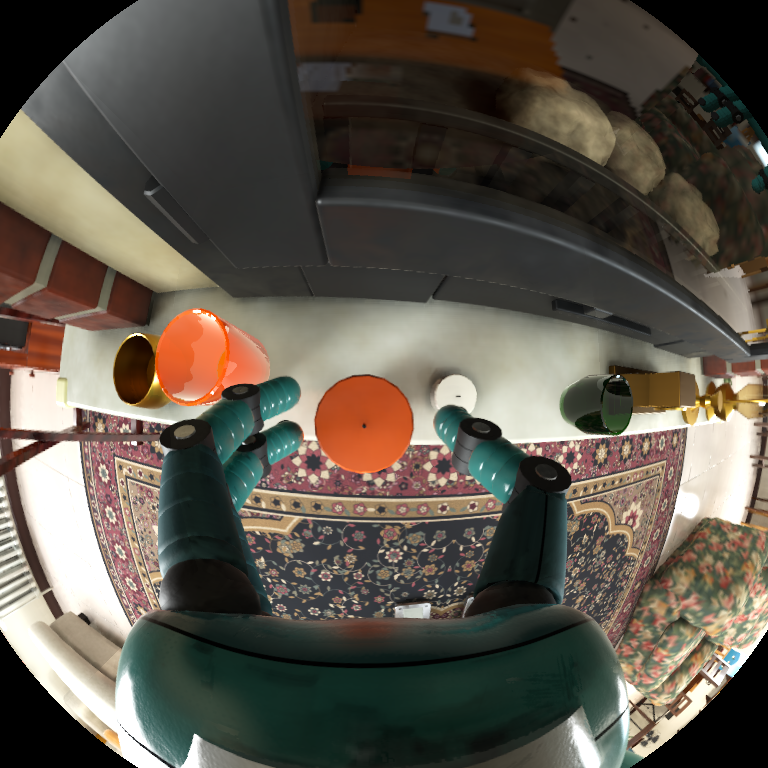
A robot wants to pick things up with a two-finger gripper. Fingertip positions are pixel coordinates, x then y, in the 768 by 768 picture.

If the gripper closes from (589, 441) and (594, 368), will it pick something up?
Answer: Yes

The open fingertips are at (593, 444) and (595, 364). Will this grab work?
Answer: Yes

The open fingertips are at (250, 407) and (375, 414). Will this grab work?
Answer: No

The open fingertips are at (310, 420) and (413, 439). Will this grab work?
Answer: Yes

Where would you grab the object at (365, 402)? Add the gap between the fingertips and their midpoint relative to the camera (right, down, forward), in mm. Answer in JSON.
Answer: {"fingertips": [[305, 424], [423, 411]], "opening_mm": 65, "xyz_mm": [-10, 18, 147]}

